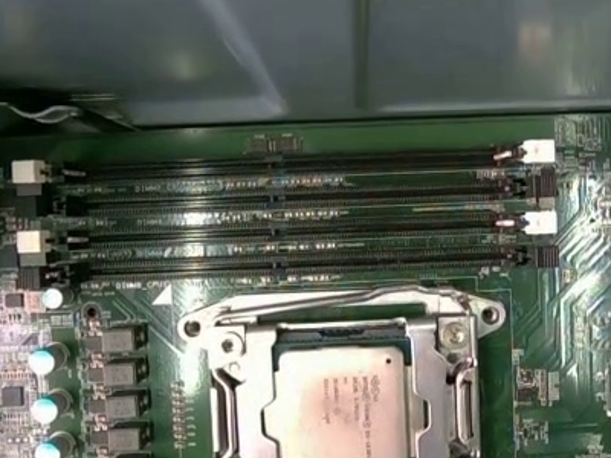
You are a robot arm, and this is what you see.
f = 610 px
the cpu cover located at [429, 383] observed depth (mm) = 181
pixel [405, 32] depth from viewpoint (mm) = 111
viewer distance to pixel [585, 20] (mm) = 103
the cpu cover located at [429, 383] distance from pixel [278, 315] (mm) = 51
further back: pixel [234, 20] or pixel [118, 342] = pixel [118, 342]
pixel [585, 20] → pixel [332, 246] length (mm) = 105
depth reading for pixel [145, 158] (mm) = 196
